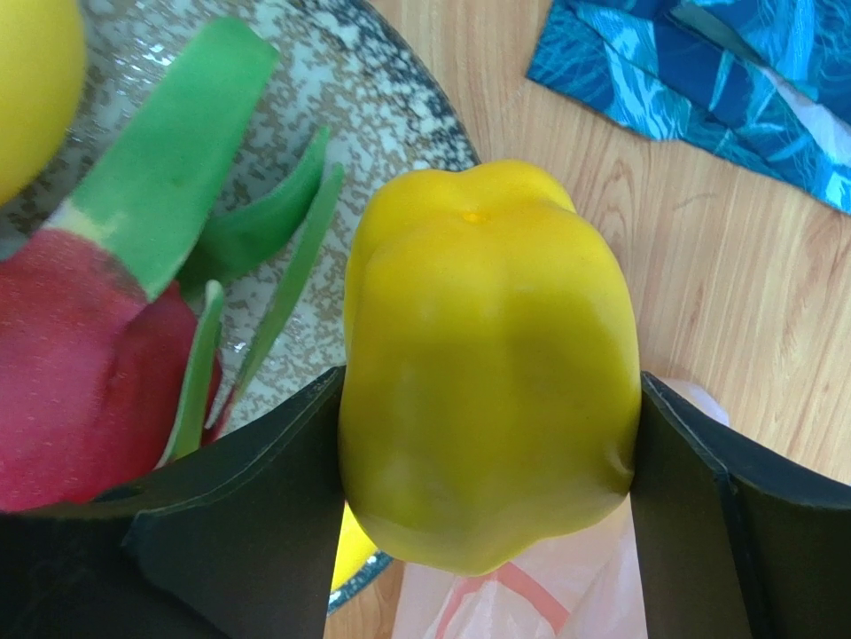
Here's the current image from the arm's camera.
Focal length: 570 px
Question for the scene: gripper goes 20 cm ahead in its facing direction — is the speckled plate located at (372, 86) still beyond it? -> no
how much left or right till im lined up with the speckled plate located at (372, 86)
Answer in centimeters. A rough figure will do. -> 3 cm to the left
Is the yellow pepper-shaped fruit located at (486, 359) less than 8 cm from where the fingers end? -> yes
